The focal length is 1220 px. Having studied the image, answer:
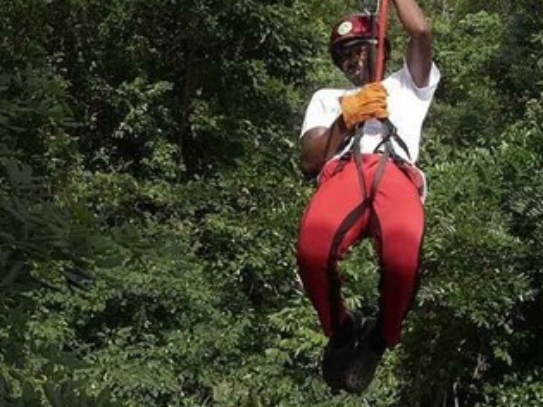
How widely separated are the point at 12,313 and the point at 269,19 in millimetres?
8135

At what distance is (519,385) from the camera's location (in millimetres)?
8308

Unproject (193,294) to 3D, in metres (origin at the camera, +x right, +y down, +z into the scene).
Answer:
(-0.51, 0.60, 8.21)

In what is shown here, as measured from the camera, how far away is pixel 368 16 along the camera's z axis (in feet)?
11.9

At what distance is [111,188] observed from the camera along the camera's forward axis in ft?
30.3

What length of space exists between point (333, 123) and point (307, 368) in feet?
15.5

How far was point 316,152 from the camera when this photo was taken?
3723 mm

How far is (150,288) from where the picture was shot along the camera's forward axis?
827cm

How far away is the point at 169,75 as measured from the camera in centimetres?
1077

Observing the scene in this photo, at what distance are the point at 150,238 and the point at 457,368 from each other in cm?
632

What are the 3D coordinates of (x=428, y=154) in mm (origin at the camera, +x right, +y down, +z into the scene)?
(1315, -411, 10112)

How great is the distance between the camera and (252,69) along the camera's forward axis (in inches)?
419

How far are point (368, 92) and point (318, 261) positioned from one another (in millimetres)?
523

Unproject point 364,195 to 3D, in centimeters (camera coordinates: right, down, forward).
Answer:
(27, -2, 349)

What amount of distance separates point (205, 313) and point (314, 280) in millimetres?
4876

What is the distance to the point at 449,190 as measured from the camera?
804 cm

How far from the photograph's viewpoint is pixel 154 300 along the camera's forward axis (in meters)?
8.54

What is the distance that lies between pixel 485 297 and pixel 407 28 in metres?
4.58
